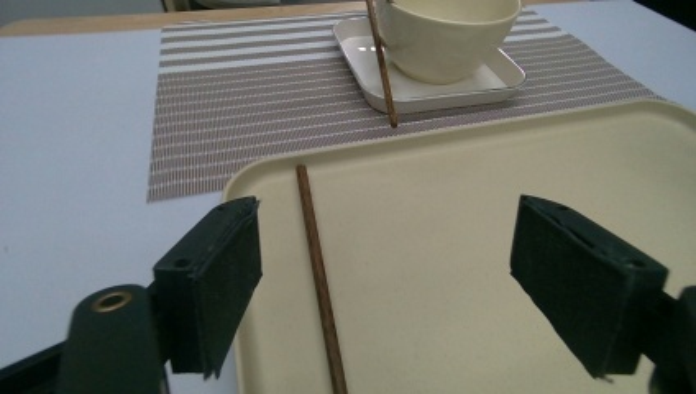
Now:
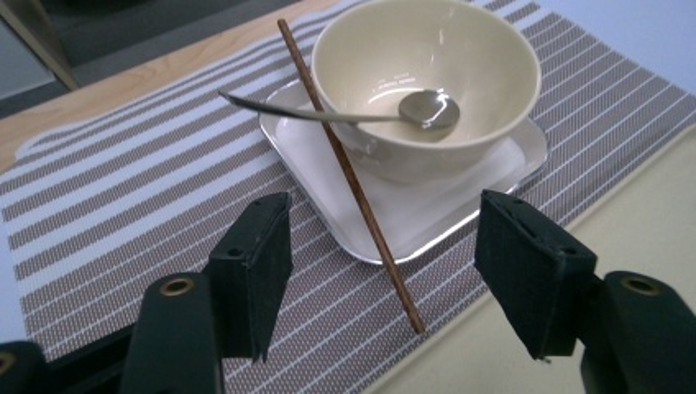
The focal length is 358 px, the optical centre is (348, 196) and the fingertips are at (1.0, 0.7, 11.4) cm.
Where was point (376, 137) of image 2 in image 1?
[402, 12]
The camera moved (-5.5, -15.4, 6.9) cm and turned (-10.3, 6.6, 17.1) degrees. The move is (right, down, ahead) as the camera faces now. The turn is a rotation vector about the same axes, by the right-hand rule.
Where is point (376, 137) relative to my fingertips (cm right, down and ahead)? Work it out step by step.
In image 1: (402, 12)
Lens distortion: small
Without the rotation = (402, 12) rotated by (10.3, -6.6, -17.1) degrees = (292, -80)
Shift in y = -80 - 137 = -217 px
Pixels from centre = -80 - 196 = -276 px
Depth = (focal length × move down - pixels from centre × move ahead) / shift = (358 × (-15.4) - (-276) × 6.9) / (-217) = (-5513.2 - (-1904.4)) / (-217) = -3608.8 / (-217) = 16.6 cm
Right of the camera = (x - centre x) × depth / focal length = (376 - 348) × 16.6 / 358 = 1.3 cm
Down from the camera = (y - centre y) × depth / focal length = (137 - 196) × 16.6 / 358 = -2.7 cm
From the fingertips = (right, down, depth) - fingertips = (1.3, -2.7, 16.6) - (1.0, 0.7, 11.4) = (0.3, -3.4, 5.2) cm
Between the fingers? no
